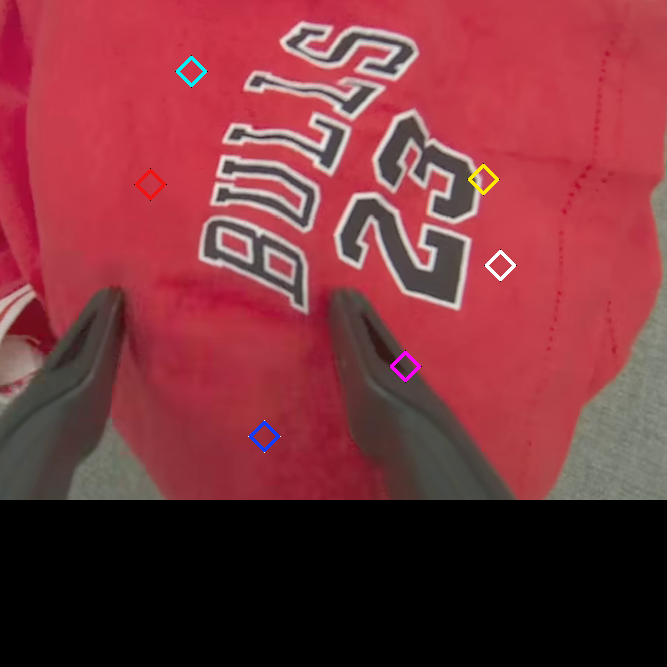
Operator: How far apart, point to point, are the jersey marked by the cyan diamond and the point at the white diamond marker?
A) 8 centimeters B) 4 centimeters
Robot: A) 8 centimeters
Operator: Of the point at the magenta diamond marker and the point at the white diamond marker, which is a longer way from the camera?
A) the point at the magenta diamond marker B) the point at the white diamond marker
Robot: B) the point at the white diamond marker
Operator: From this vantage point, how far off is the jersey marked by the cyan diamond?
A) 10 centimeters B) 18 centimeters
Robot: A) 10 centimeters
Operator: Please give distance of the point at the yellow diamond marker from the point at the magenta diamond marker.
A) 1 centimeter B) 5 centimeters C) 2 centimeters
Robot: B) 5 centimeters
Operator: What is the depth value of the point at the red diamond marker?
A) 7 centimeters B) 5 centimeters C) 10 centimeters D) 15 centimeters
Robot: C) 10 centimeters
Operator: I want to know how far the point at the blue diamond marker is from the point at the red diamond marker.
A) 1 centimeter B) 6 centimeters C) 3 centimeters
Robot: B) 6 centimeters
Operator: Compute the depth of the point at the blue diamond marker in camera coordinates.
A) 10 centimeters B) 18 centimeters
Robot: A) 10 centimeters
